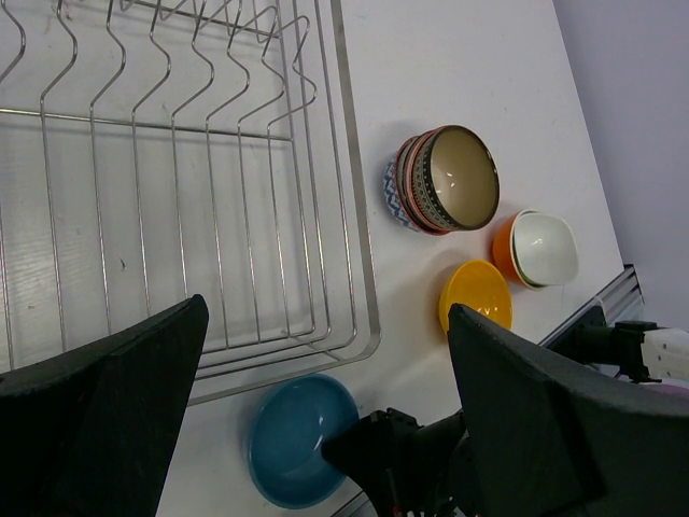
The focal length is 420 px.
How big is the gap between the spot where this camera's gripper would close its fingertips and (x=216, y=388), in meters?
0.273

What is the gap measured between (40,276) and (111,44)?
0.205 meters

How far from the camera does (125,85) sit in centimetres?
36.3

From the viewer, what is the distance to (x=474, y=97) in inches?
25.15

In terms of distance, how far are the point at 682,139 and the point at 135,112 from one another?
89.7 cm

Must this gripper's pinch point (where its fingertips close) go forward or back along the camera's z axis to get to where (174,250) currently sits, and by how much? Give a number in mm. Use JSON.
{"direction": "forward", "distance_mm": 223}

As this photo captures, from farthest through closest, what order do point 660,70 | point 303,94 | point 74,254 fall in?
1. point 660,70
2. point 303,94
3. point 74,254

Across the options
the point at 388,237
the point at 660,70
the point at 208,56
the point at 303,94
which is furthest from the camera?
the point at 660,70

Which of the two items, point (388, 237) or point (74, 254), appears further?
point (388, 237)

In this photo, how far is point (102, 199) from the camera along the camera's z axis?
0.344m

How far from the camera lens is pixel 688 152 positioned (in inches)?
29.88

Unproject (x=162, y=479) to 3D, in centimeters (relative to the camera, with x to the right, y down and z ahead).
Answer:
(-5.1, 6.1, 11.7)

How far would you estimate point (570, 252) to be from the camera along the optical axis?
0.602 meters

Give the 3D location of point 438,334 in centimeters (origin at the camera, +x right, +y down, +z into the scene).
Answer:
(12.4, 9.5, 54.5)

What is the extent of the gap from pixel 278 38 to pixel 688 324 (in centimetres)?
94.5

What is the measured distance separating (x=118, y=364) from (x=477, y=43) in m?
0.723

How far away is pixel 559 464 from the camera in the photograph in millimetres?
72

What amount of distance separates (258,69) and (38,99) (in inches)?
7.95

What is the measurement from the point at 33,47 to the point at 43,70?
0.059 ft

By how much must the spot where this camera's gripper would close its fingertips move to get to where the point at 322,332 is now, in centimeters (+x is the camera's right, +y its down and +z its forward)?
(-1.6, 5.8, 30.0)

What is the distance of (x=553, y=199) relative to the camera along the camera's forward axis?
737 millimetres

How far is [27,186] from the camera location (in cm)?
31.7

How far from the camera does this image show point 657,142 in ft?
2.589

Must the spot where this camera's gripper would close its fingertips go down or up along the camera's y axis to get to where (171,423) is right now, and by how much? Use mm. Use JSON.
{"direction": "down", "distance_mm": 30}

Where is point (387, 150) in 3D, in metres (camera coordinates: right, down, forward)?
(0.055, -0.139, 0.528)

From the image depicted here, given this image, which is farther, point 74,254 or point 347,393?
point 347,393

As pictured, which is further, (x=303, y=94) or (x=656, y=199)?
(x=656, y=199)
